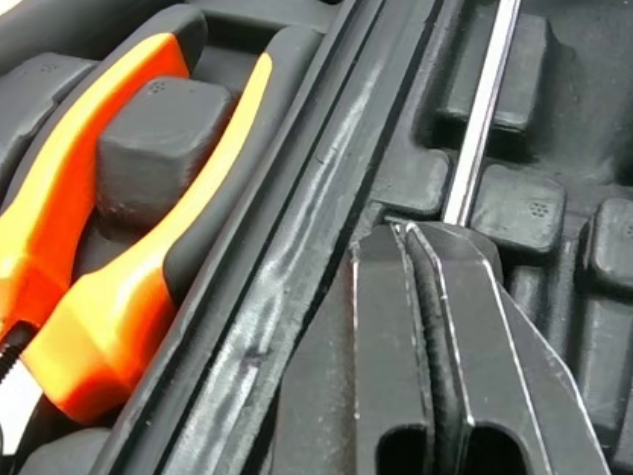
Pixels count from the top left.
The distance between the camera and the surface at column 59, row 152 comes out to 0.126 m.
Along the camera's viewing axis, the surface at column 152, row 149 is 0.126 m out.
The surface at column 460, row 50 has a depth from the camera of 0.146 m.
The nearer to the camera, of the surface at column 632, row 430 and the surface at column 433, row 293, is the surface at column 433, row 293.
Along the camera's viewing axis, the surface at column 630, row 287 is 0.100 m out.
